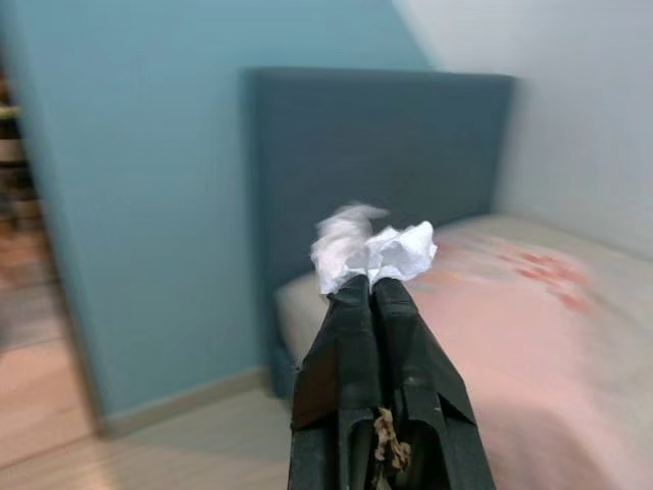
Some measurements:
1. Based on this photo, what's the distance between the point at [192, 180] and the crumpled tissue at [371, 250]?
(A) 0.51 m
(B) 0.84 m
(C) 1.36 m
B
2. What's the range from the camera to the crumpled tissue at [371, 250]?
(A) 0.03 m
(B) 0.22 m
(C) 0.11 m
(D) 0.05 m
C
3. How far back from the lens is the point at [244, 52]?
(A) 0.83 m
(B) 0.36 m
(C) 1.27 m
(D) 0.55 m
A
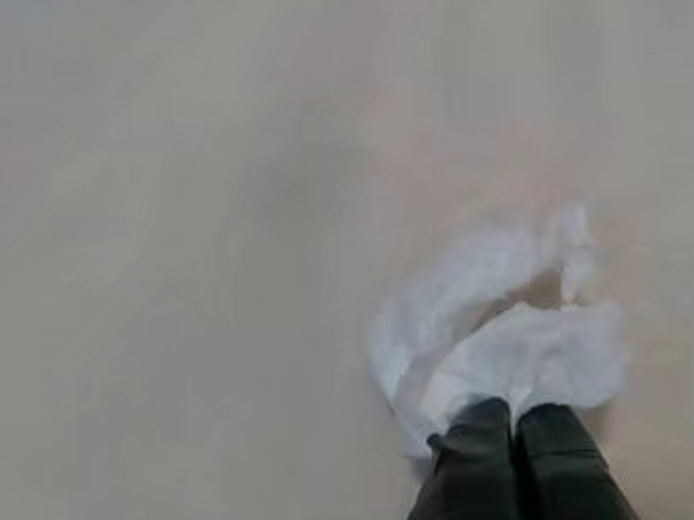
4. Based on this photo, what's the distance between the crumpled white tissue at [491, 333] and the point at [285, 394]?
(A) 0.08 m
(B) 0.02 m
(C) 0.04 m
C
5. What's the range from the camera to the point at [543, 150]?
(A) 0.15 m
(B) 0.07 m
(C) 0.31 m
A
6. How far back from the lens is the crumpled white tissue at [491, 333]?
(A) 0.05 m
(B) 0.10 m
B
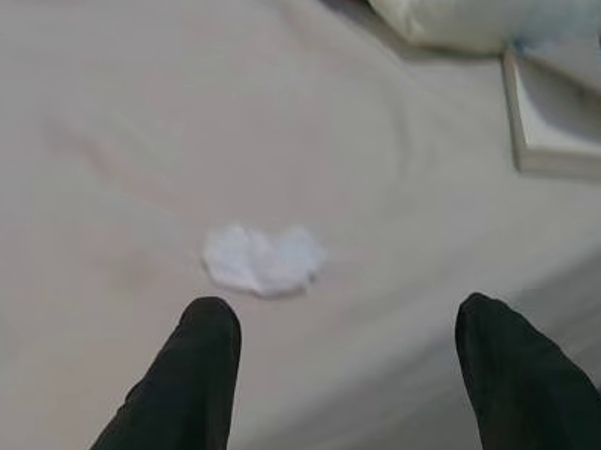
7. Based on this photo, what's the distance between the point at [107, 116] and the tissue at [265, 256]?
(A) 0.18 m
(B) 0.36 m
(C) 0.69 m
A
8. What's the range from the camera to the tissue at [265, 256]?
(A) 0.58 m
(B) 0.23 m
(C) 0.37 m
C
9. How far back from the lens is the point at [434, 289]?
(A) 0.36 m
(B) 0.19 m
A
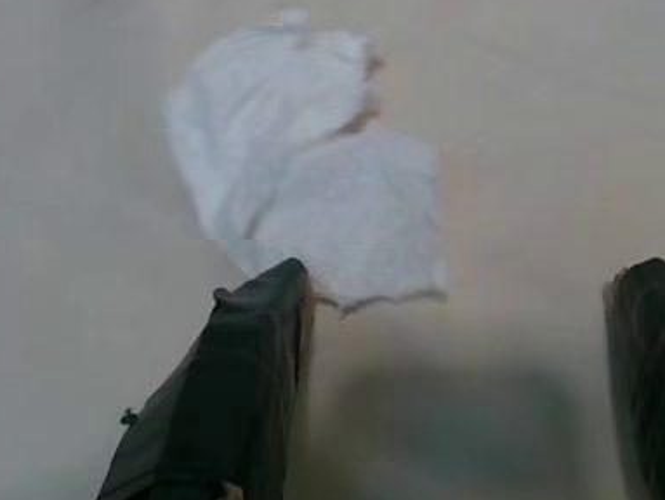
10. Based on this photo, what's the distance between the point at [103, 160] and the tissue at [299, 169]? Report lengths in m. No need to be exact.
0.04 m
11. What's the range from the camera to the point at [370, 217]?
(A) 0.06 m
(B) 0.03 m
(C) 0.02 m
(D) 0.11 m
D
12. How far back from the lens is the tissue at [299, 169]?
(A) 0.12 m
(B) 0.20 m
A
